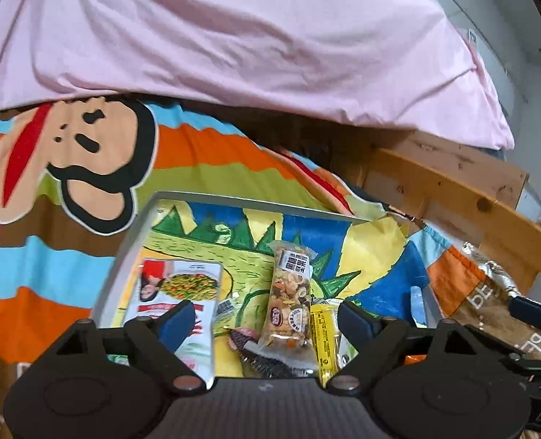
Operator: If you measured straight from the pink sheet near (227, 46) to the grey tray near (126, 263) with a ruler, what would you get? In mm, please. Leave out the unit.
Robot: 415
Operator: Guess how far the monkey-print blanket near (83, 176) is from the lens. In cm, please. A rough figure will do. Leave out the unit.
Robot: 29
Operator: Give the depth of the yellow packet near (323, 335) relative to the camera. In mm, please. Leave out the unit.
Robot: 226
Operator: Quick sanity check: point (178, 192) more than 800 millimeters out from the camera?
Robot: no
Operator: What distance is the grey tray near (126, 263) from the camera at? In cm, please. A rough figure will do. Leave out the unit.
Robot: 26
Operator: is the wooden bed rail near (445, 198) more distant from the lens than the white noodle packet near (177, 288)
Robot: yes
